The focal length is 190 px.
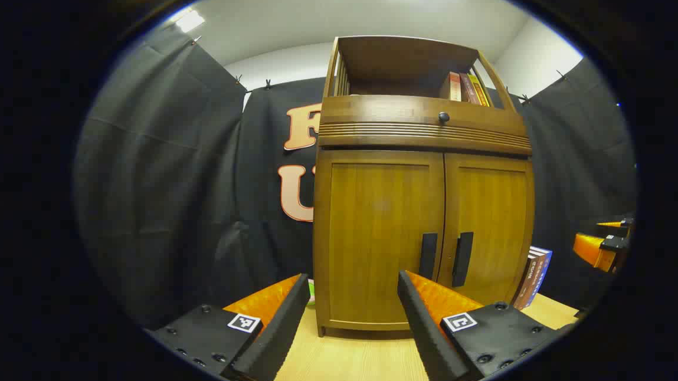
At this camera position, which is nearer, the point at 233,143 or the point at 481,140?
the point at 481,140

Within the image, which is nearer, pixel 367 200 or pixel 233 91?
pixel 367 200

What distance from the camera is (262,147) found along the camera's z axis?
3.419 ft

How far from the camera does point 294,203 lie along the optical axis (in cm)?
97.1

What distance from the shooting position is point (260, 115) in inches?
41.66

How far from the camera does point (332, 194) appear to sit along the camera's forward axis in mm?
418

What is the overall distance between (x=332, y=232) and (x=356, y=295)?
19.2 centimetres

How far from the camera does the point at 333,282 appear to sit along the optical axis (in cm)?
40.3

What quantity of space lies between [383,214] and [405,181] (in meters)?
0.096

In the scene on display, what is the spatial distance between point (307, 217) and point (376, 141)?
2.165ft

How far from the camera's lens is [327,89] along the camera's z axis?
1.576ft

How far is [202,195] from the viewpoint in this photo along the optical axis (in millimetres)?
744

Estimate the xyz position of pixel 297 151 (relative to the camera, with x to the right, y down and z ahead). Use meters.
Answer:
(-0.231, -0.243, 0.997)

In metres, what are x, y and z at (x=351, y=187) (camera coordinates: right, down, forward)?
(0.027, -0.008, 0.413)

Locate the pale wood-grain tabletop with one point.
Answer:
(353,363)

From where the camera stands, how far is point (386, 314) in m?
0.371

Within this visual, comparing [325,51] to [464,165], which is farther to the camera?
[325,51]

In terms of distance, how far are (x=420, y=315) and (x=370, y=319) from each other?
16.91 inches

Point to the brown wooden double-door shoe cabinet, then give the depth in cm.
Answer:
(423, 210), 38.0 cm
